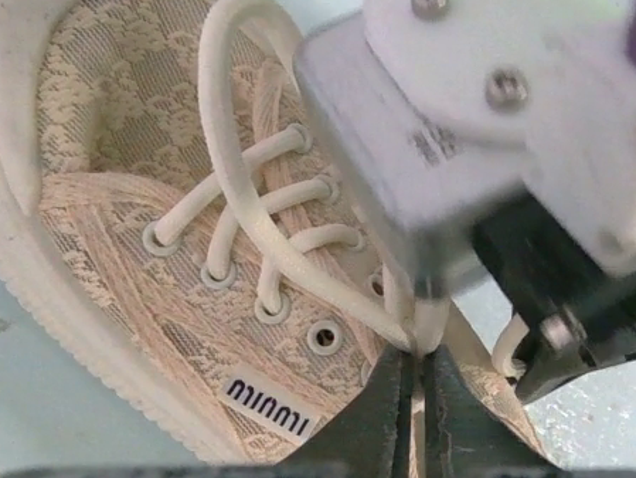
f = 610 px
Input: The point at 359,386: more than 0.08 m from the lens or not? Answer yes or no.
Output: Yes
